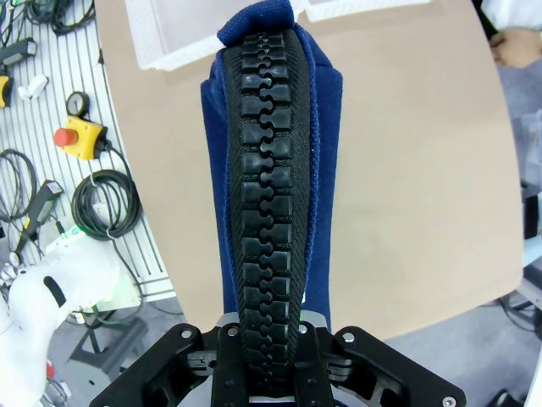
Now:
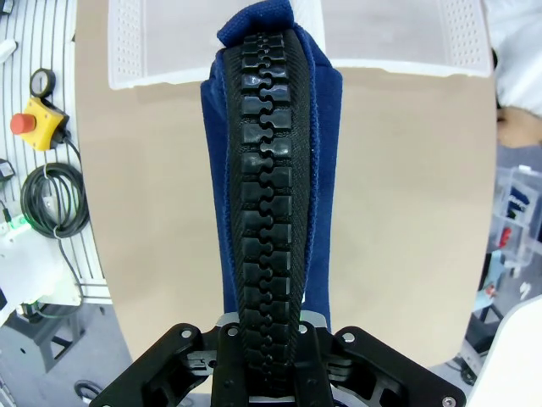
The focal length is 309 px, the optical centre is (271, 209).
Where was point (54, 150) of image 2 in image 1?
[98, 160]
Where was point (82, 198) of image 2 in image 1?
[131, 195]
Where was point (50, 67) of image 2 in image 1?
[82, 90]
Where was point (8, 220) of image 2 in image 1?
[62, 231]
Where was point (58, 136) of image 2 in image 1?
[100, 145]
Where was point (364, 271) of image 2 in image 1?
[403, 197]
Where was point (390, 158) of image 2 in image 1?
[397, 84]
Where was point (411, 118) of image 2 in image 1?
[404, 46]
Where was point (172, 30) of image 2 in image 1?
[184, 23]
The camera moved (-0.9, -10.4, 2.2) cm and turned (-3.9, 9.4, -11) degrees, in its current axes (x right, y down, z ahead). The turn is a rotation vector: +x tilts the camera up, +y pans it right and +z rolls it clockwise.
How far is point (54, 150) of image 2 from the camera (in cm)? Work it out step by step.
Same point in image 1: (98, 160)
Lens distortion: too large to triangulate
Depth by eye: about 48.0 cm
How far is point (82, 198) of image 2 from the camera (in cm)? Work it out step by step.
Same point in image 1: (131, 195)
Lens distortion: too large to triangulate
Depth by eye: about 48.3 cm
